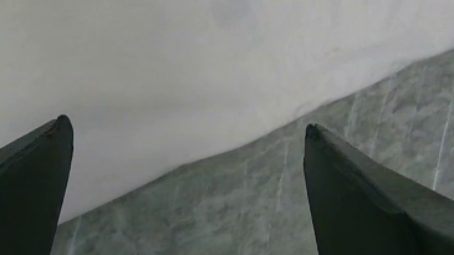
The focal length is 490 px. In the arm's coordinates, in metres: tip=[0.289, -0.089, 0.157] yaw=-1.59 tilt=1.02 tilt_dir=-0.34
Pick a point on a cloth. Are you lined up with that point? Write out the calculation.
Cloth: at (184, 21)
Going straight down, the gripper lands at: (83, 118)
Error right in the picture: about 0.060 m
Error up in the picture: about 0.060 m
Picture right, in the arm's axes = (cos(yaw), sin(yaw)) = (cos(-1.59), sin(-1.59)) = (-0.019, -1.000)
Picture up, in the arm's axes = (-sin(yaw), cos(yaw)) = (1.000, -0.019)
Move = error right * picture right + error up * picture up = 0.060 * (-0.019, -1.000) + 0.060 * (1.000, -0.019) = (0.059, -0.061) m
New position = tip + move = (0.289, -0.089) + (0.059, -0.061) = (0.348, -0.150) m
Length of the move = sqrt(0.059^2 + (-0.061)^2) = 0.085 m
Lined up (within 0.02 m)? 0.085 >= 0.02, so no
